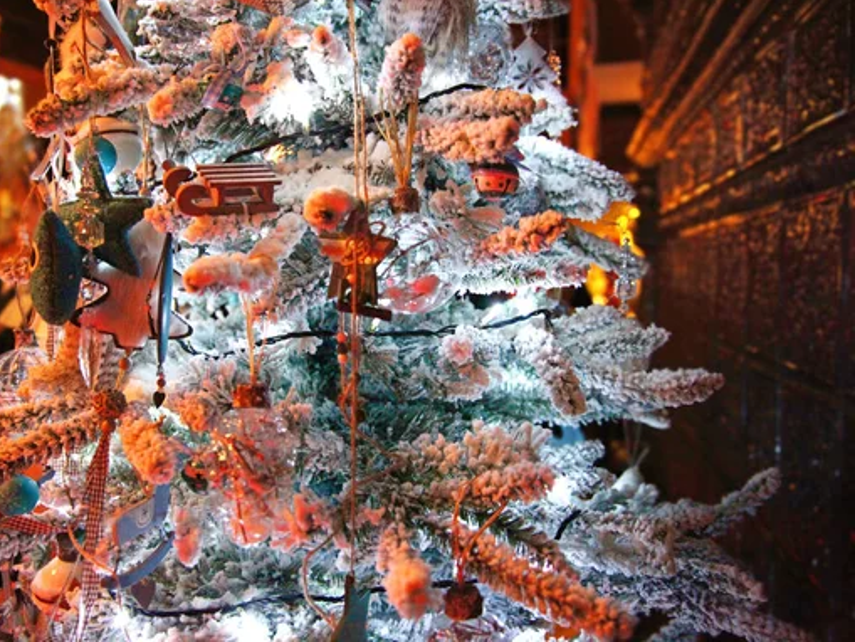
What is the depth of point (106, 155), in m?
0.766
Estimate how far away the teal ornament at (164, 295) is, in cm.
66.9
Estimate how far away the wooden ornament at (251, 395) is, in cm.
63.6
